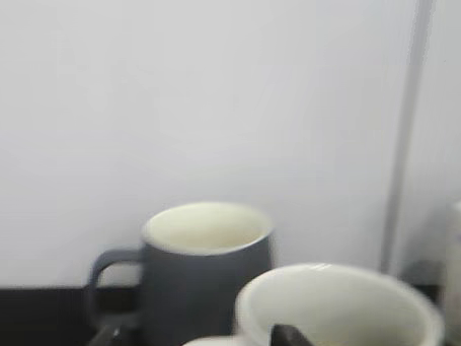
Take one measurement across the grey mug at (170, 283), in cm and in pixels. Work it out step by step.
Real span ≈ 10.4 cm
Edges: (140, 333), (221, 202)
Apparent span = √((221 − 140)² + (333 − 202)²) = 154 px
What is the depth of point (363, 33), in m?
0.336
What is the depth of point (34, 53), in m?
0.348
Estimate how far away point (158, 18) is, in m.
0.337
